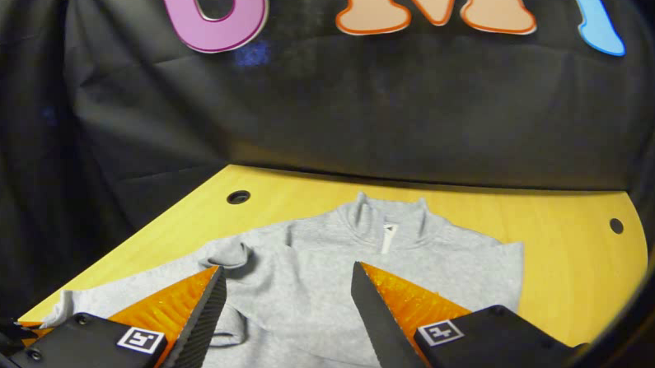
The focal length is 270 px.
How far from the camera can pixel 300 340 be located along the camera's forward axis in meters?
0.242

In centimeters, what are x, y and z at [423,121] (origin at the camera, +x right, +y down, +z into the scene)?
(17.1, -11.9, 43.3)

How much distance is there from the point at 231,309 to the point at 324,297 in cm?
11.6

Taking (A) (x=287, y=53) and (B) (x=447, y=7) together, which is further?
(A) (x=287, y=53)

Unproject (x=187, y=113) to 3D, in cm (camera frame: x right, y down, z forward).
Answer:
(-30.9, -17.7, 50.9)

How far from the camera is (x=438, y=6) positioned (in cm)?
30.5

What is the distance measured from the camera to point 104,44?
0.377 metres

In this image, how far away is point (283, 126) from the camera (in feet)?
1.697

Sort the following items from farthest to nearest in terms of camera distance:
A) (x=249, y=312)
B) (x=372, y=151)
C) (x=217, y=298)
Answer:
(x=372, y=151) → (x=249, y=312) → (x=217, y=298)

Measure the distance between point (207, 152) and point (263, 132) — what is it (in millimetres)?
168

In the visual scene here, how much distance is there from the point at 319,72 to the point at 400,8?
0.195 m

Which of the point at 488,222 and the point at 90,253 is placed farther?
the point at 90,253

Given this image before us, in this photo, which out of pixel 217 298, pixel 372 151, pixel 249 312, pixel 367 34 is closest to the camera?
pixel 217 298

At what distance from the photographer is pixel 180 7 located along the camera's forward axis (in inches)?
13.84

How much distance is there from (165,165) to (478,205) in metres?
0.721

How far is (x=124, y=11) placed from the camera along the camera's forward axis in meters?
0.338

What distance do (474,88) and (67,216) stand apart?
1076mm

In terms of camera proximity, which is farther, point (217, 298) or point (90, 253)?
point (90, 253)

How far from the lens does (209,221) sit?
1.559ft

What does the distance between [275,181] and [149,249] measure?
12.72 inches

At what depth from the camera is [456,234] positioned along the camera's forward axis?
0.360m

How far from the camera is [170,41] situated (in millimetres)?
400

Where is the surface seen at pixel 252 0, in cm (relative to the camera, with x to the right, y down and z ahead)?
(-11.4, -35.3, 33.4)
